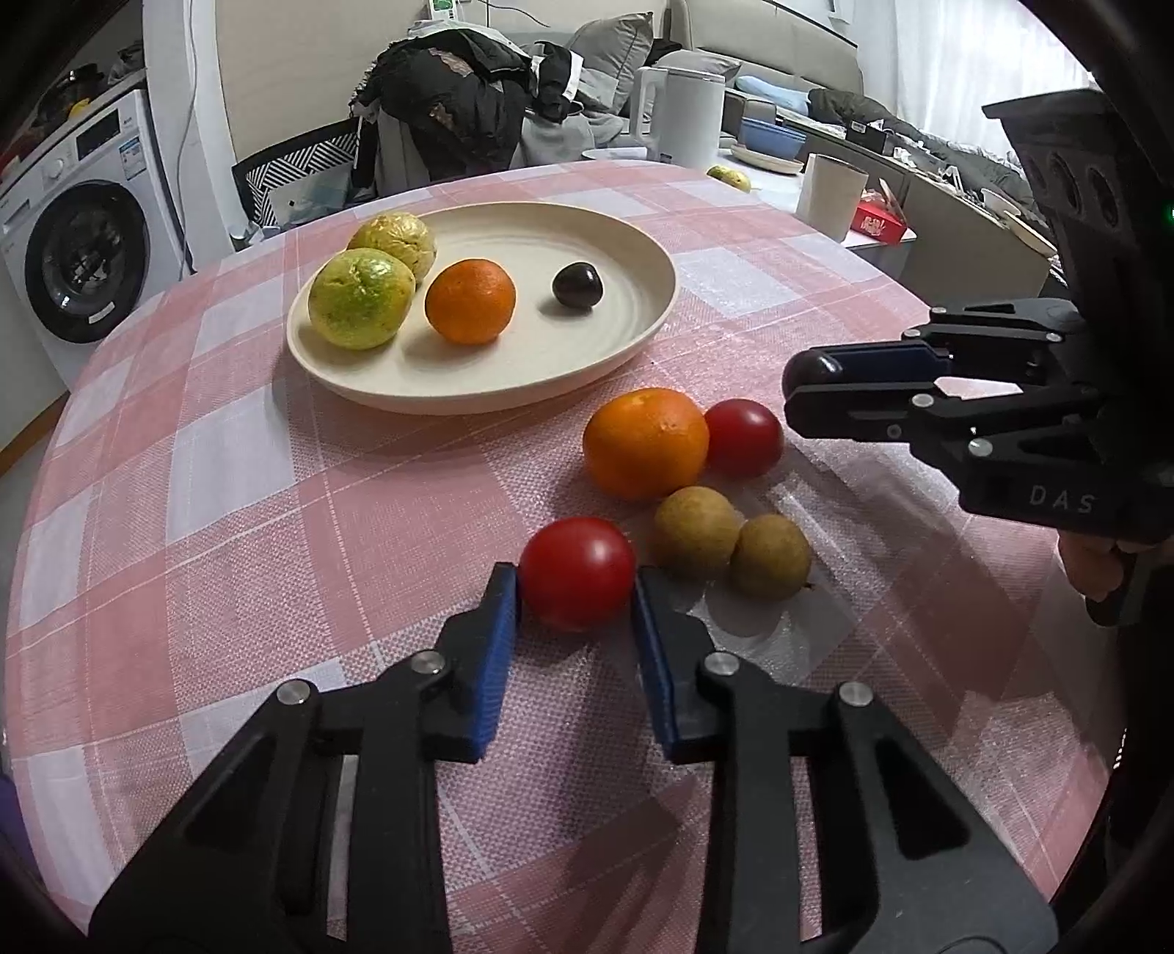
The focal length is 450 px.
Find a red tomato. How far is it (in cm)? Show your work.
Location: (578, 573)
Edge pixels: (518, 573), (635, 573)
Size in the image = 635 - 518 = 117 px
Real size: about 3.0 cm
Depth = focal length * real size / size in the image = 450 * 3.0 / 117 = 11.5 cm
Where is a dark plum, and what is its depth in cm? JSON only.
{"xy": [577, 285], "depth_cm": 20.9}
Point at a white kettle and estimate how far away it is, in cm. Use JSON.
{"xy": [679, 107], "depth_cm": 63.6}
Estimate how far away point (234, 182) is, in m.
0.985
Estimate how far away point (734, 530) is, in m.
0.123
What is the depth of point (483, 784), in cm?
9.5
